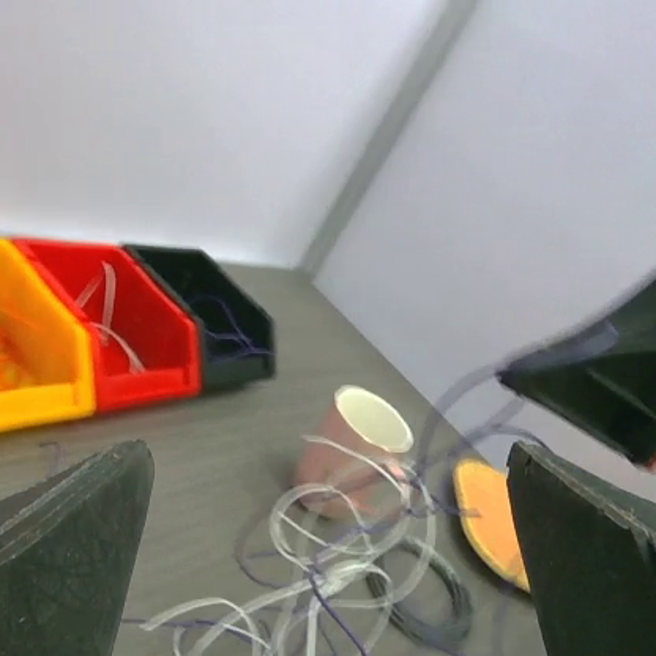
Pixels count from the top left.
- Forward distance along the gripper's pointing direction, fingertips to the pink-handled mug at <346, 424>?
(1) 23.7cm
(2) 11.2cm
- (1)
